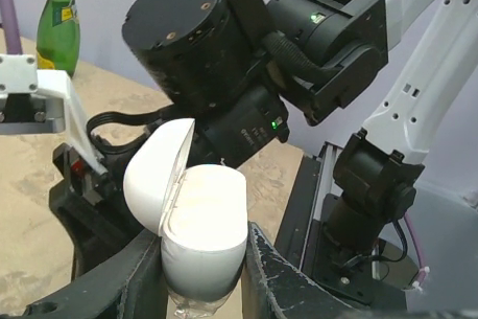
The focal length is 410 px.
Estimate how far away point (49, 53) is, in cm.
67.1
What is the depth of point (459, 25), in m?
0.365
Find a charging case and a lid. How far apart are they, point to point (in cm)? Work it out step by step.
Charging case: pixel (194, 206), depth: about 12.4 cm
Lid: pixel (154, 169), depth: about 11.7 cm
Difference in the image plane: about 1.6 cm
Depth difference = 12.4 - 11.7 = 0.7 cm
Distance = sqrt(difference in the image plane^2 + depth difference^2) = sqrt(1.6^2 + 0.7^2) = 1.7 cm
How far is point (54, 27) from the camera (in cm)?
64.8
